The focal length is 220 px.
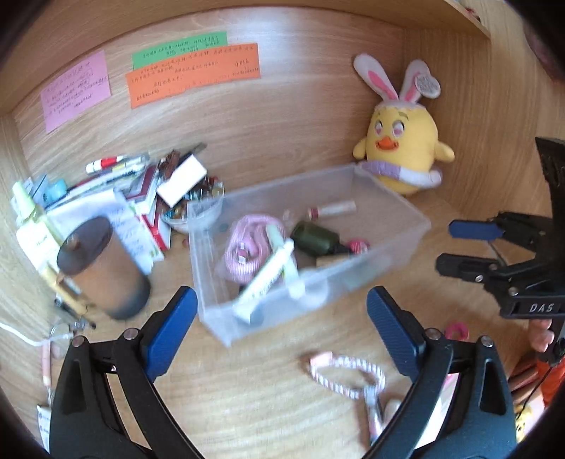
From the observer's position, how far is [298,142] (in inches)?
14.96

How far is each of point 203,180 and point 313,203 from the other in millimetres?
179

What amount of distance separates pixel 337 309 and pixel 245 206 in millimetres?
176

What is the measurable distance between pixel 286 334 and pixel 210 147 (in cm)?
29.8

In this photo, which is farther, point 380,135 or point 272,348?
point 380,135

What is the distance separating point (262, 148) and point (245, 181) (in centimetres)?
6.7

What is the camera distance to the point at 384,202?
27.9cm

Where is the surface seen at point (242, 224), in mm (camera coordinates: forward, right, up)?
(265, -49, 5)

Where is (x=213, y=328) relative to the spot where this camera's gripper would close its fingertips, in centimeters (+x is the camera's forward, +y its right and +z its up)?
(3.0, -5.8, -4.8)

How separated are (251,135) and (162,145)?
0.151 meters

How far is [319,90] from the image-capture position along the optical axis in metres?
0.327

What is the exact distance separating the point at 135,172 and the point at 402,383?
14.71 inches

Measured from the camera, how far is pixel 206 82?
25.8cm

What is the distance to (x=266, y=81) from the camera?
0.290m

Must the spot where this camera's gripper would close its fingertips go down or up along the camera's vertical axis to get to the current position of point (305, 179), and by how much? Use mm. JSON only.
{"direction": "up", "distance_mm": 103}

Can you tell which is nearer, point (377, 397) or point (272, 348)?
point (377, 397)

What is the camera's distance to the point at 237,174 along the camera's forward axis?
14.76 inches

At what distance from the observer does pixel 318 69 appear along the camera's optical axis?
29.8cm

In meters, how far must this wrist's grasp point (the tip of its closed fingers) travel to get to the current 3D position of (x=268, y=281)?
0.062

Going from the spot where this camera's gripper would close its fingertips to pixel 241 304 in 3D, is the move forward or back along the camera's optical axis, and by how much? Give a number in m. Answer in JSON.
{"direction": "forward", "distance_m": 0.025}

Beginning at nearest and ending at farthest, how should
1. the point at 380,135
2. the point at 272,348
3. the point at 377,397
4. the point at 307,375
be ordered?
the point at 377,397, the point at 307,375, the point at 272,348, the point at 380,135

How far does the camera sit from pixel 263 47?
0.249 metres

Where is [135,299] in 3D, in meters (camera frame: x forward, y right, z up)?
(0.212, -0.180, -0.087)

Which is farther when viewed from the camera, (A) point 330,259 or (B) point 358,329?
(A) point 330,259

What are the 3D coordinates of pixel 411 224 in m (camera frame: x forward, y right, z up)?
(0.239, 0.162, 0.006)

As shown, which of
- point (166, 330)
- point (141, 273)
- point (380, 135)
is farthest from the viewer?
point (380, 135)

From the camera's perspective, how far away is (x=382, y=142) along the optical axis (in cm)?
32.9
